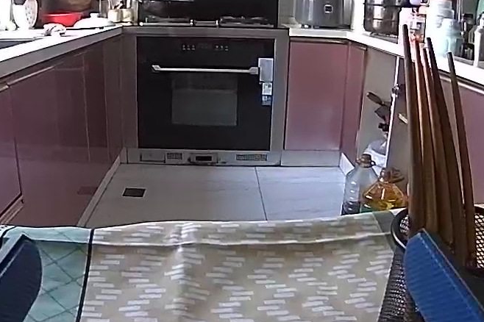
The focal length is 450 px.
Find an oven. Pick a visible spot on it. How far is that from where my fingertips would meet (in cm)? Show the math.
Where the fingertips would meet: pixel (221, 225), depth ≈ 13.1 cm
Oven: pixel (209, 87), depth ≈ 246.0 cm
Ahead = object depth - fingertip depth = 246.0 - 13.1 = 232.9 cm
Right of the fingertips ≈ -7.0 cm
Down from the fingertips ≈ -14.3 cm
Total distance = sqrt(ahead^2 + right^2 + down^2) = sqrt(232.9^2 + (-7.0)^2 + (-14.3)^2) = 233.4 cm
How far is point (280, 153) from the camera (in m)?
2.554
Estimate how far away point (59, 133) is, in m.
1.496
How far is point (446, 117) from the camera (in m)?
0.283
